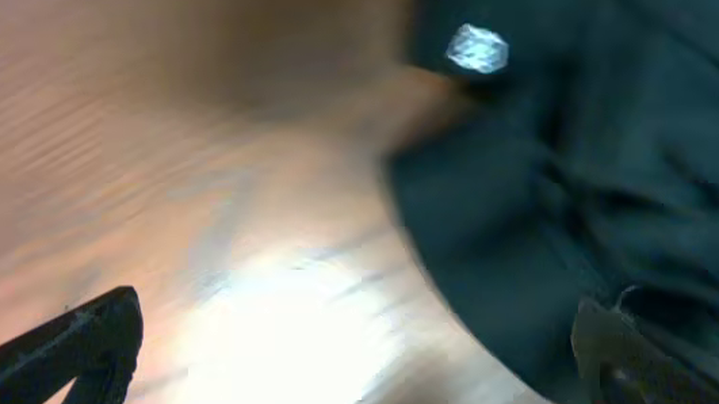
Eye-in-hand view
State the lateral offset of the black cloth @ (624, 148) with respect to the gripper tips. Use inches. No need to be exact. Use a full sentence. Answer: Centering the tool tip on the black cloth @ (624, 148) calls for a sideways translation of 5 inches to the right.
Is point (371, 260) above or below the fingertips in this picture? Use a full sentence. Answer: Point (371, 260) appears above the fingertips in the picture.
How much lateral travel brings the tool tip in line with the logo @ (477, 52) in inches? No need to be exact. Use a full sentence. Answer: Lining my fingers up with the logo @ (477, 52) takes a sideways move of 2 inches to the right.
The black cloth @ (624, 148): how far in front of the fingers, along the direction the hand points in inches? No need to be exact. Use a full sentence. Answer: In the gripper's forward direction, the gap from the tips to the black cloth @ (624, 148) measures 4 inches.
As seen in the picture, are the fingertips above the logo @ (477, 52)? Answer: No.
